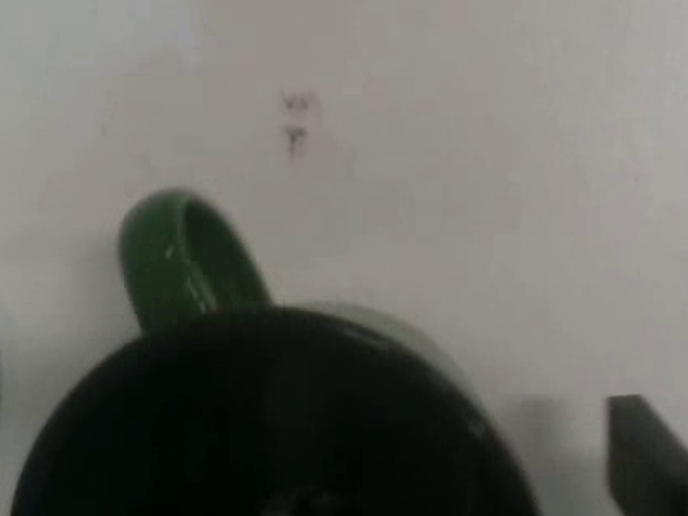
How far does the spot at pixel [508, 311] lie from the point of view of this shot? approx. 9.2 inches
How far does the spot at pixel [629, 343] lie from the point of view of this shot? approx. 9.1 inches
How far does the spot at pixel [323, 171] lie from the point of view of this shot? approx. 9.3 inches
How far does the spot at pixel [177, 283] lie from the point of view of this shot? approx. 7.9 inches
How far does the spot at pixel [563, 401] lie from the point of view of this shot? approx. 9.2 inches
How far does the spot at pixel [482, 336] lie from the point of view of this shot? approx. 9.3 inches
